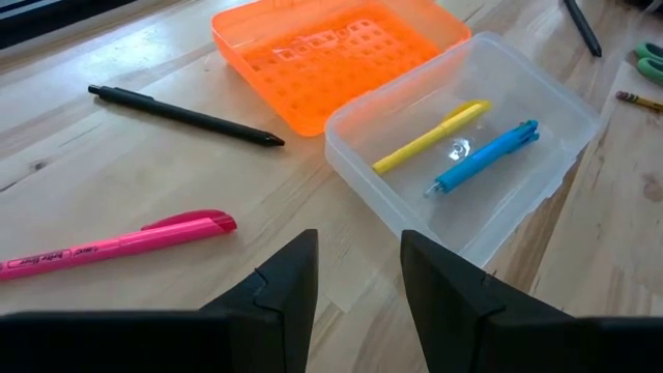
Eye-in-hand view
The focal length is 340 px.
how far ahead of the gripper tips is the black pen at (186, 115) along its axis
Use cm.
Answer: 14.9cm
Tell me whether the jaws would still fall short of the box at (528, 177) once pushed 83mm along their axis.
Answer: yes
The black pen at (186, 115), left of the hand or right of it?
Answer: left
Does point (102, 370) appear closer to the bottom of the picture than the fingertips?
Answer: yes
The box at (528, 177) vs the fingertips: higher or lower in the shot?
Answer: higher
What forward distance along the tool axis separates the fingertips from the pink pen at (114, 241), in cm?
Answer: 6.6cm
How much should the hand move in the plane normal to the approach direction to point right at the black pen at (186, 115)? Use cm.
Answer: 11.7cm left and 2.3cm up
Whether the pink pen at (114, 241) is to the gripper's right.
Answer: no
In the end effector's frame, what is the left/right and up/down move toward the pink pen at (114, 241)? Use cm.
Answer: 13.2cm left and 3.5cm down
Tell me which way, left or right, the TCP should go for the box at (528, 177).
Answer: right
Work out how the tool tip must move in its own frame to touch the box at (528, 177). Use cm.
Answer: 15.3cm right, 3.1cm down and 17.1cm forward
